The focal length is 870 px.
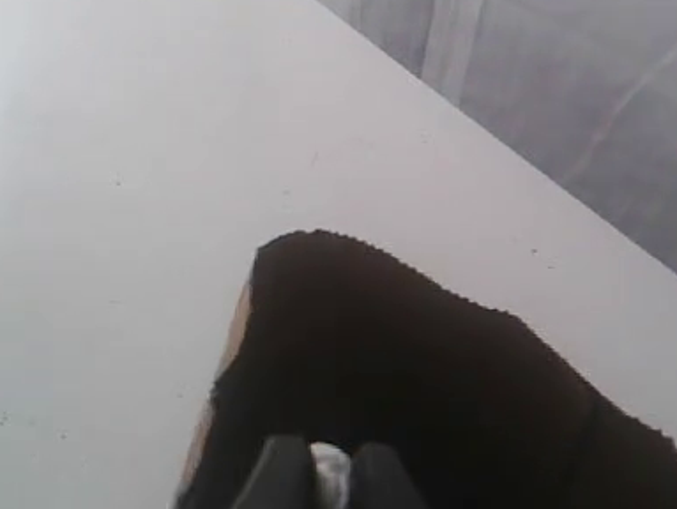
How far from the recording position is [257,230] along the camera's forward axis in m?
0.627

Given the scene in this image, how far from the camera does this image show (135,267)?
0.587m

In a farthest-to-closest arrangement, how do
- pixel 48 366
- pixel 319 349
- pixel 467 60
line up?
pixel 467 60
pixel 48 366
pixel 319 349

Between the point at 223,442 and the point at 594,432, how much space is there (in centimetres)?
9.0

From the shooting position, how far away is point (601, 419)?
0.683 ft

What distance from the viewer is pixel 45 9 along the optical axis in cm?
82.6

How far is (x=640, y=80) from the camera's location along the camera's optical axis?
726 millimetres

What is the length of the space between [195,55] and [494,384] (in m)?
0.634

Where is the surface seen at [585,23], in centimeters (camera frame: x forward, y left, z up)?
(75.1, -21.0, 19.6)

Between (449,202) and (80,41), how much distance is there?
370 millimetres

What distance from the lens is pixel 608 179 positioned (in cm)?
78.5

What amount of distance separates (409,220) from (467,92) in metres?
0.289

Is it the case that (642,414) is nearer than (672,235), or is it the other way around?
(642,414)

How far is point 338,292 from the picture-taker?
22.1cm

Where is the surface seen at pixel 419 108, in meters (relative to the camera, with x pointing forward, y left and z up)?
(0.768, -0.071, 0.128)

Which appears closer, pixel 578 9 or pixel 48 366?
pixel 48 366

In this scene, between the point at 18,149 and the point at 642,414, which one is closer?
the point at 642,414

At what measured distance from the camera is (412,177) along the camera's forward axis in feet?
2.278

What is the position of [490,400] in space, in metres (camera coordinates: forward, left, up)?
(0.221, -0.039, -0.037)

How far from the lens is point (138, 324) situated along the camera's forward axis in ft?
1.805

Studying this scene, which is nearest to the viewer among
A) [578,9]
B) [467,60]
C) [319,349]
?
[319,349]

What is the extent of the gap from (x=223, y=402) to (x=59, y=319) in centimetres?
38.7

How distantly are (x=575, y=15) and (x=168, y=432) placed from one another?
50.4cm
